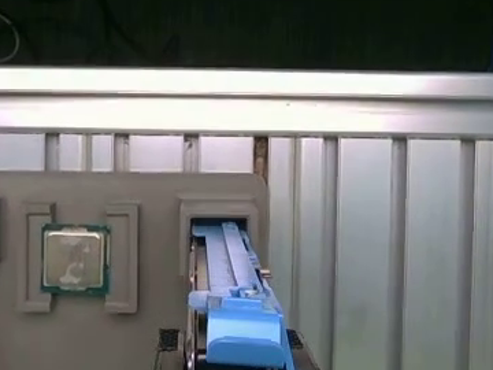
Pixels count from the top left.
[request] Down or up in the picture: which way must the processor chip seen at (76, 261) go to end up at the grey holder tray seen at (138, 202)?
[reply] Up
[request] In camera terms, the target is the disk seen at (226, 263): what left/right, up/down and forward/back move should the grey holder tray seen at (138, 202) make to get there? Report lengths in cm.
[reply] 4.4 centimetres right / 0.7 centimetres down / 11.9 centimetres back
[request] Which way, closer to the camera or farther from it, must the processor chip seen at (76, 261) be carried to arrive at the disk seen at (226, 263)?
[reply] Closer
